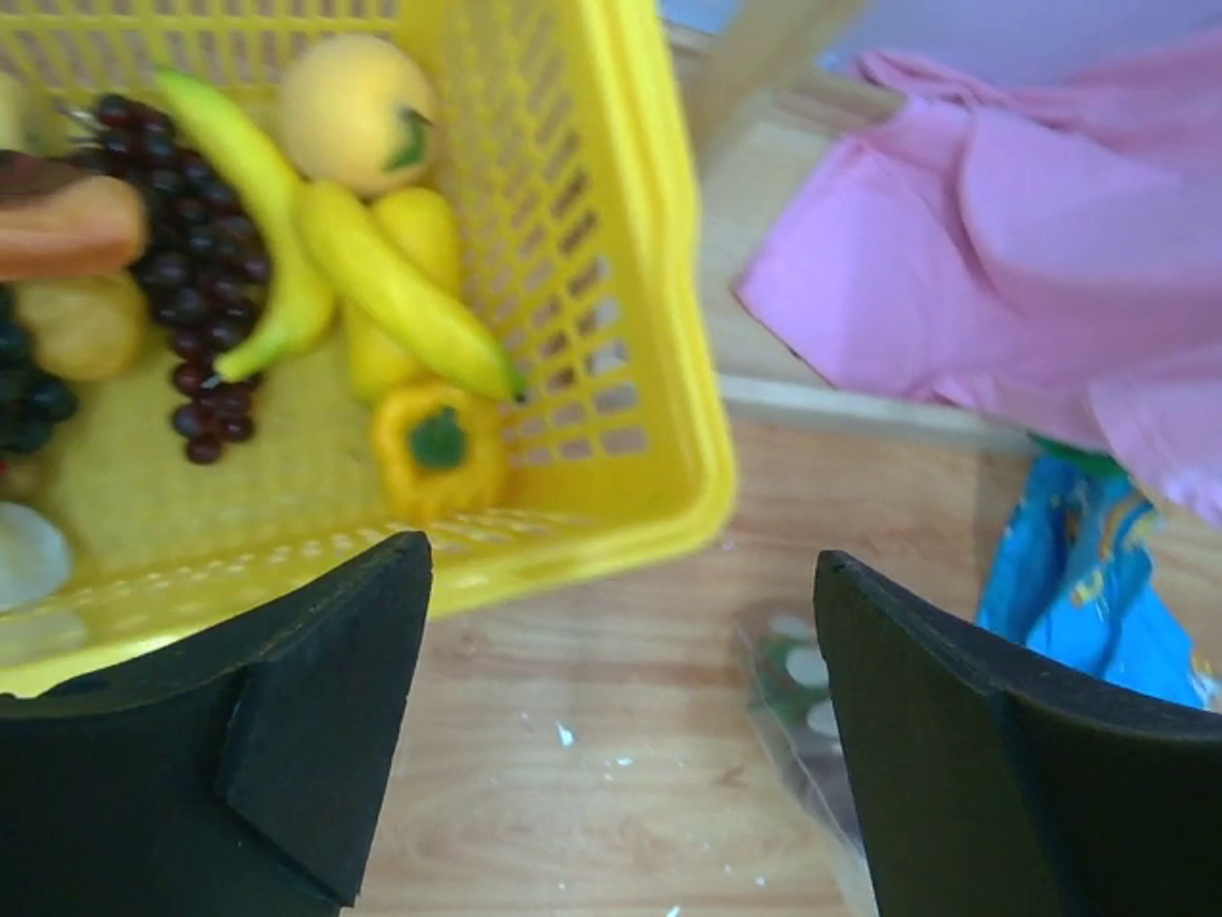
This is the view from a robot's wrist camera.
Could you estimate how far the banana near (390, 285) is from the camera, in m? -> about 0.340 m
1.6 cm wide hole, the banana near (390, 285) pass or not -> no
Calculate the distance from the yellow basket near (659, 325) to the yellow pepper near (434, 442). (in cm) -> about 16.4 cm
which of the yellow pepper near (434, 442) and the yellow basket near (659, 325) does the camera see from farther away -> the yellow pepper
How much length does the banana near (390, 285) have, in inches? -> about 5.4 in
